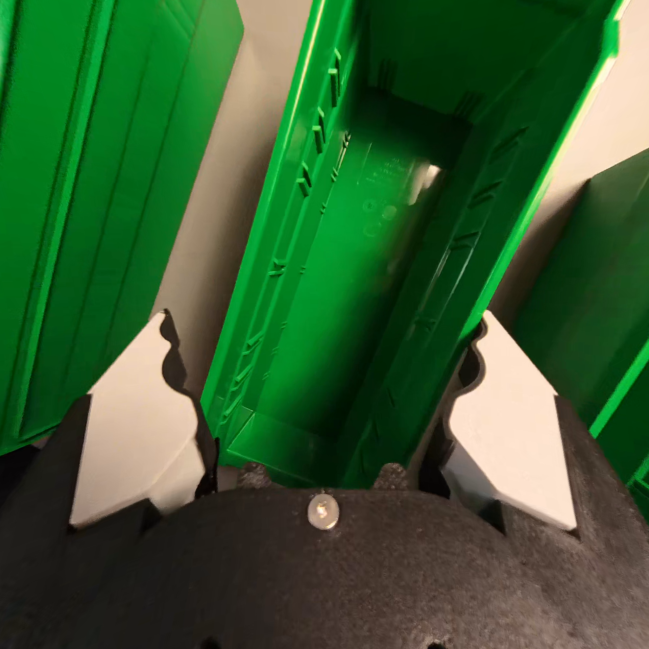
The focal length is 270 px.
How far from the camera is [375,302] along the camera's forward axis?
0.697 feet

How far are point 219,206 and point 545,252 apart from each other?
24.5 cm

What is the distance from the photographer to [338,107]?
0.152 m

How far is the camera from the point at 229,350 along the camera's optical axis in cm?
13.2

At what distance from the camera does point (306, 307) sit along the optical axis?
0.218m

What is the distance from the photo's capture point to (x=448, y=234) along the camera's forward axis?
6.38 inches

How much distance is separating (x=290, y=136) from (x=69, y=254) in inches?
4.61

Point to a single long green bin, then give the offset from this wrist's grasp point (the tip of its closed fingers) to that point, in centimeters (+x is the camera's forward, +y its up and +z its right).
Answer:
(351,281), offset (5.8, 1.9, 2.2)

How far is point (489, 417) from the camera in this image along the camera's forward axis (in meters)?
0.074

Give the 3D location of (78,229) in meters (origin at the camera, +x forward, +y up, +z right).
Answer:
(0.128, 0.045, -0.116)

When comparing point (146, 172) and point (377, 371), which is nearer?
point (146, 172)

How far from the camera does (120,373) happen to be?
84 mm

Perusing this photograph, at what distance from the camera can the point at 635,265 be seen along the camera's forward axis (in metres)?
0.127

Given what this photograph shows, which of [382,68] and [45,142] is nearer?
[45,142]

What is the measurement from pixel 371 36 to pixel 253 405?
0.253m

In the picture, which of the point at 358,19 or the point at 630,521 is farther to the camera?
the point at 358,19

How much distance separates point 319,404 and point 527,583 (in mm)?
196

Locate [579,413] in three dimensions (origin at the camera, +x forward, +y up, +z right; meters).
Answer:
(0.124, -0.041, 0.117)
